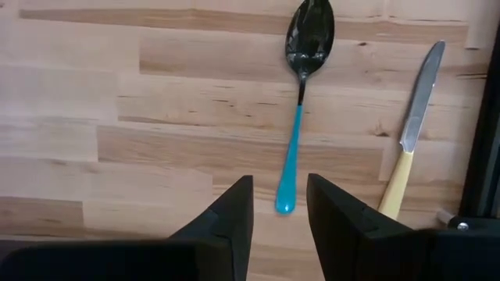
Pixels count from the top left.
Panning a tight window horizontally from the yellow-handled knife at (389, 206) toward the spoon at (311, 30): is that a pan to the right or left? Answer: left
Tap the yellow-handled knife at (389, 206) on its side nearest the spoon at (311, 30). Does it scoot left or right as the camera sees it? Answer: right
